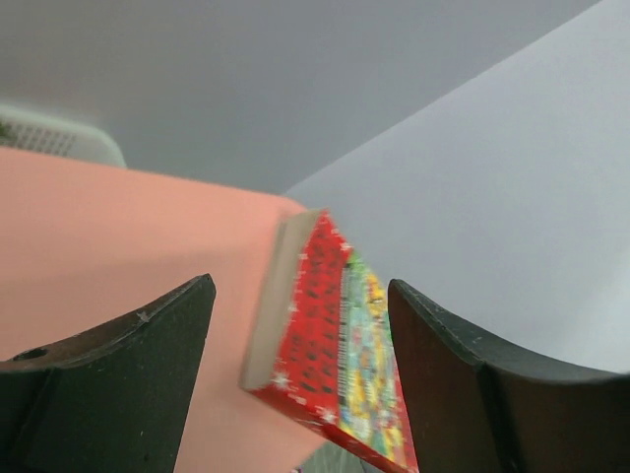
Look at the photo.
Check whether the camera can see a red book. Yes
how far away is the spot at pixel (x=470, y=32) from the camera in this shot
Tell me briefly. Approximately 607 millimeters.
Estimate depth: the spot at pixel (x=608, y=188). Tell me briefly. Somewhere near 663 millimeters.
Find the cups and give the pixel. I'd need a view that shows the cups, and this one doesn't.
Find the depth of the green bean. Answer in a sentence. I can't spot any green bean.
